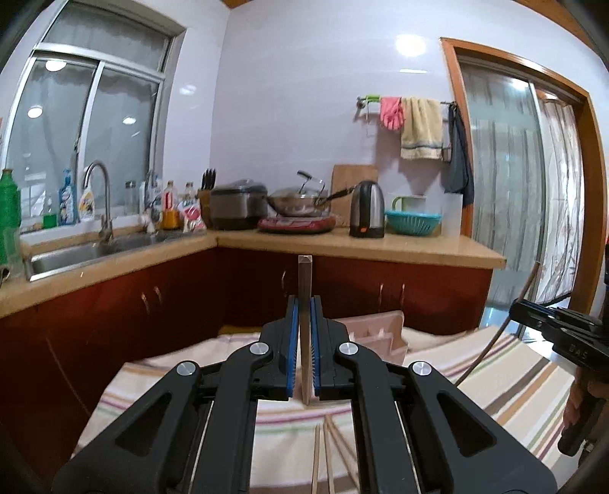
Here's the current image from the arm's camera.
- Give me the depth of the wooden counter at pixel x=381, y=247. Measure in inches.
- 29.3 inches.
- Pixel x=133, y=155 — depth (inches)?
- 43.9 inches.
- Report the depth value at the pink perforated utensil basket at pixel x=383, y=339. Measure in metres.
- 0.316 metres.
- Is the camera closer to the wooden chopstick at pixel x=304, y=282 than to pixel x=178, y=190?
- Yep.
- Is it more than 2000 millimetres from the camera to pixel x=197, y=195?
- Nope.
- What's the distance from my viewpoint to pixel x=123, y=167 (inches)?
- 41.8 inches.
